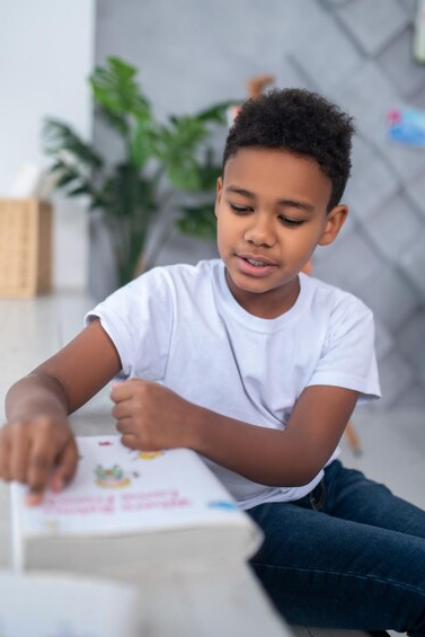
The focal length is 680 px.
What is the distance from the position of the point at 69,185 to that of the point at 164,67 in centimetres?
61

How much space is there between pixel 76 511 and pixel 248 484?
1.36ft

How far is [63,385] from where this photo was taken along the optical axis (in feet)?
2.46

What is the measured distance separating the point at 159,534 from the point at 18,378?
71 centimetres

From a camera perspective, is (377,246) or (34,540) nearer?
(34,540)

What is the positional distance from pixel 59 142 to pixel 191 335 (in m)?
1.81

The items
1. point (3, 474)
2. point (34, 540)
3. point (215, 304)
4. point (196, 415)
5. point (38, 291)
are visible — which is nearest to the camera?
point (34, 540)

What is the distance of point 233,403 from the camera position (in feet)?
2.86

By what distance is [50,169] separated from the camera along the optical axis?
2401 mm

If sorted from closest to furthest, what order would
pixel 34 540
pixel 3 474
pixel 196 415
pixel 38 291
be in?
pixel 34 540
pixel 3 474
pixel 196 415
pixel 38 291

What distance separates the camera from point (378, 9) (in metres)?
2.88

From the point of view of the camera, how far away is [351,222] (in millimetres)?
2983

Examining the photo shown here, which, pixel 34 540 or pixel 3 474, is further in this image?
pixel 3 474

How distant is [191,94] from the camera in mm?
2733

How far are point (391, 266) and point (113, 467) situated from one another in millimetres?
2727

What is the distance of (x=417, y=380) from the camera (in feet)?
10.4

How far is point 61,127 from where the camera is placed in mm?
2376

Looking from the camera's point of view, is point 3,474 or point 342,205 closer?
point 3,474

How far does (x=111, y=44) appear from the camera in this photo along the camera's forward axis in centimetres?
265

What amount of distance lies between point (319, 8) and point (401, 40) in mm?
399

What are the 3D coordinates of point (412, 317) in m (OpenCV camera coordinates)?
(0.91, -0.01, 3.13)

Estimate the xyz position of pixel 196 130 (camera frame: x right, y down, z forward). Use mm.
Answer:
(-55, -651, 2358)

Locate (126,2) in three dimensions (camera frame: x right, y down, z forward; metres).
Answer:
(-0.33, -1.21, 2.62)
